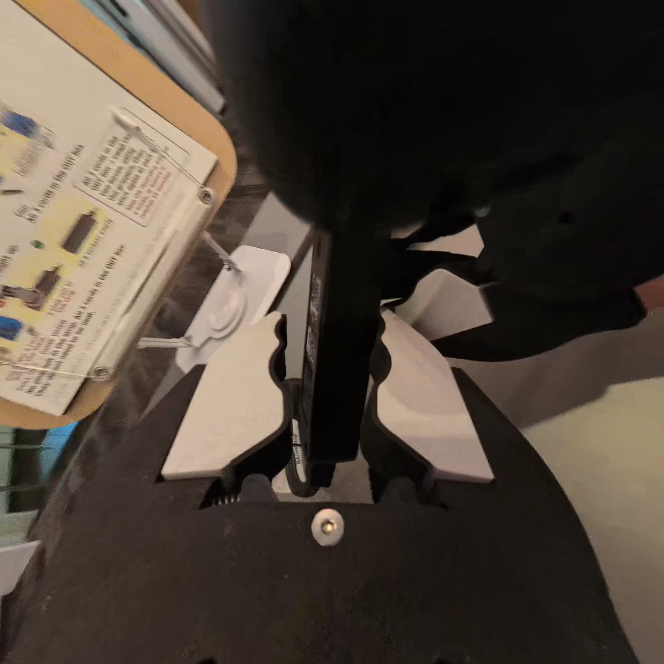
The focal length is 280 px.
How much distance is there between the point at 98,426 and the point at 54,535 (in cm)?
79.6

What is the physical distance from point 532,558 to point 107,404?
308.9 centimetres

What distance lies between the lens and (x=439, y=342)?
118 millimetres

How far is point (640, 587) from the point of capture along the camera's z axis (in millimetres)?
138

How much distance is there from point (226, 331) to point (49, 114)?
261 mm

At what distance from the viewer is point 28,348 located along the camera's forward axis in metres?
0.241

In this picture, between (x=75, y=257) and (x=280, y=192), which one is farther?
(x=75, y=257)

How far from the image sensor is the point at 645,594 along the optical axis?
0.447 ft

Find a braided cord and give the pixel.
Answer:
(298, 470)

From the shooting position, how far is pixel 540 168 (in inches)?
2.77

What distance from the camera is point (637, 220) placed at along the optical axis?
60 mm

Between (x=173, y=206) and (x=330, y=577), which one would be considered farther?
(x=173, y=206)

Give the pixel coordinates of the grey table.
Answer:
(291, 309)

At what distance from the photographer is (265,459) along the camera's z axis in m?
0.068

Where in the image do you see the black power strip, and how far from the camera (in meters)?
[338,359], 0.120 meters

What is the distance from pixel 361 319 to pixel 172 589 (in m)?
0.093

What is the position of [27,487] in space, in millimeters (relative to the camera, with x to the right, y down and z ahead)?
(-2826, 1438, 2582)

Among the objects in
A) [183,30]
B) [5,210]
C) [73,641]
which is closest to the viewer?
[73,641]

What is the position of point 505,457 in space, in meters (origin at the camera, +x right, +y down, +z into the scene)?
(0.041, 0.029, 0.066)

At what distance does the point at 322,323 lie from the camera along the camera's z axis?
114 mm

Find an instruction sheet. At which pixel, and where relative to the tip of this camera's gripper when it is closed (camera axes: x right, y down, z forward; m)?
[89,215], offset (-0.212, -0.094, 0.101)
